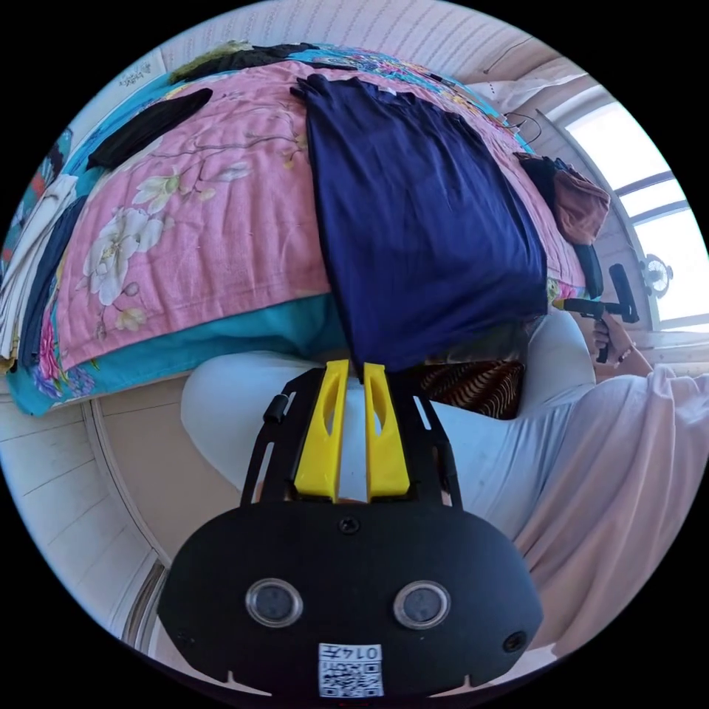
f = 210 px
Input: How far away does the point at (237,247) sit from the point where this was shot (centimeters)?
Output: That's 17.2 centimeters.
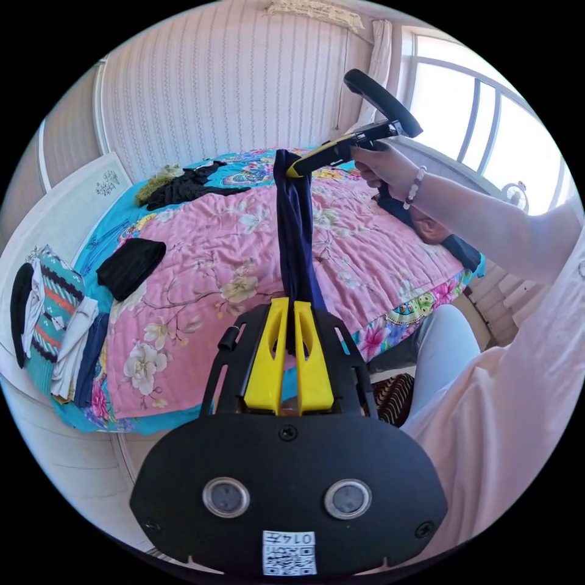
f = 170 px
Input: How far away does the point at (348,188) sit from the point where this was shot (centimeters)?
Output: That's 87.8 centimeters.
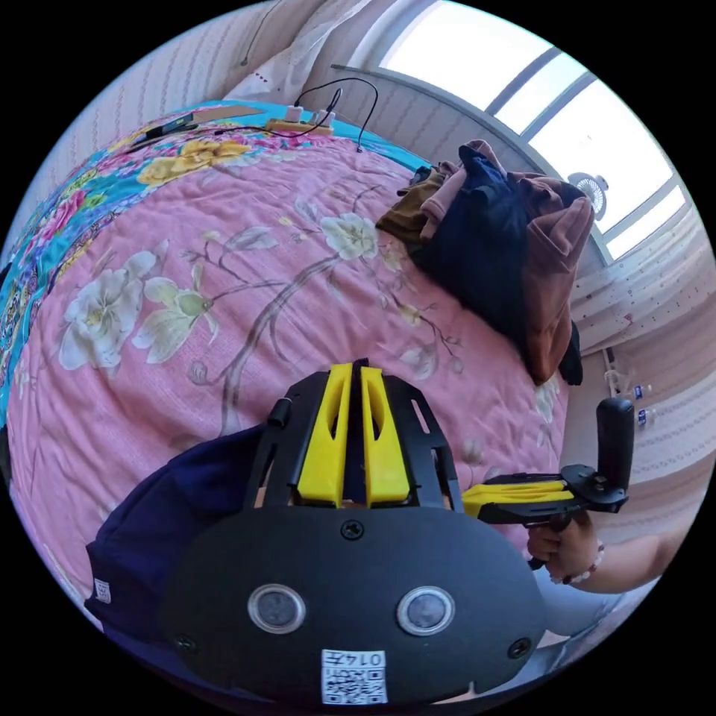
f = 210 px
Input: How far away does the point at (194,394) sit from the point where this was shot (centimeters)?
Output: That's 11.8 centimeters.
